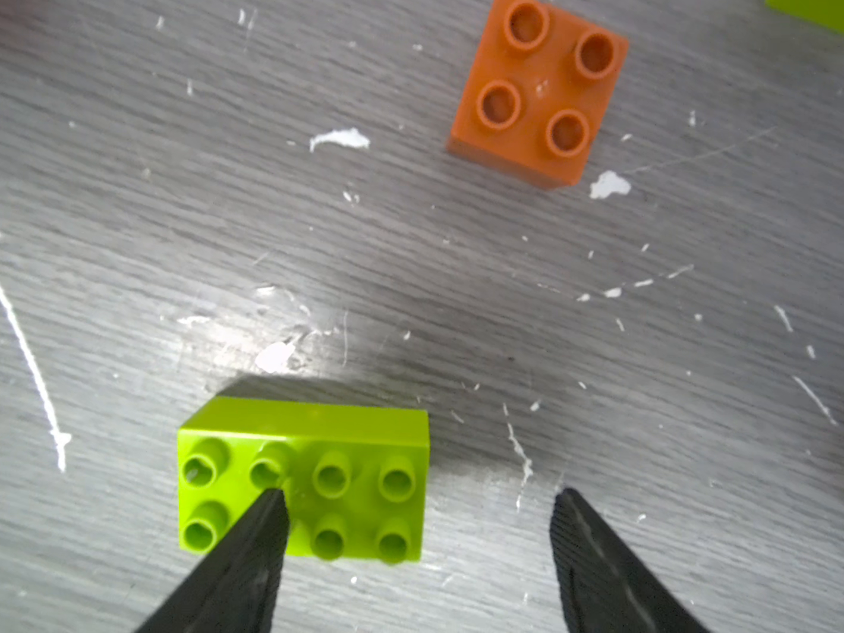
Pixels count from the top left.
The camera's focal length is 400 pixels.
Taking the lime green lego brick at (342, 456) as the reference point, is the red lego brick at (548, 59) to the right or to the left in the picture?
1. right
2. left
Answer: 1
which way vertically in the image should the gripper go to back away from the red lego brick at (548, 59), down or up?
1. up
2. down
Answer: 2
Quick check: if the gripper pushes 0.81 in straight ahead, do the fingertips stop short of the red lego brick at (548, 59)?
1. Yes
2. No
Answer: 1
